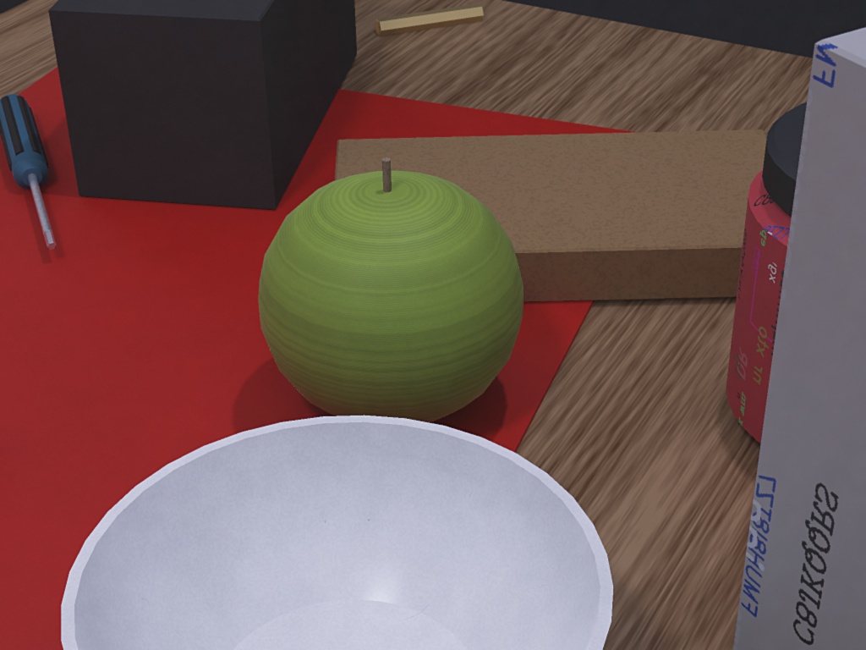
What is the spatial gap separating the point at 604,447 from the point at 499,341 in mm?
51

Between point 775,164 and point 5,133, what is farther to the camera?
point 5,133

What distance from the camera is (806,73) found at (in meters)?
0.692

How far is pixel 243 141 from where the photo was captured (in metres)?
0.570

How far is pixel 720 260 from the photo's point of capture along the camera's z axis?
1.701 ft

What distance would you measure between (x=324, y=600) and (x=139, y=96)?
0.816 feet

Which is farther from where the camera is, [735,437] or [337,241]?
[735,437]

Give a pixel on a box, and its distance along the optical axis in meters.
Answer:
[197, 94], 0.563 meters

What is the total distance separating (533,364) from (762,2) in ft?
1.234

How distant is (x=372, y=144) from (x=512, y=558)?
0.244 metres

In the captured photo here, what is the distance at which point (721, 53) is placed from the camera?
0.712 metres

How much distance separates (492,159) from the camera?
0.573 meters

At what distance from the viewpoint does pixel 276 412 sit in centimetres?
47.5

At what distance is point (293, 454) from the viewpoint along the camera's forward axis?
39.9 centimetres

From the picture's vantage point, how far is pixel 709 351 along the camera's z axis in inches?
19.81

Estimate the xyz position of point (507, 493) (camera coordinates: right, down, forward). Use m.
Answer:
(0.019, 0.044, 0.386)

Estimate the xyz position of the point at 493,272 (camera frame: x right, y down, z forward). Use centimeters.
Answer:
(1.8, -1.5, 43.5)
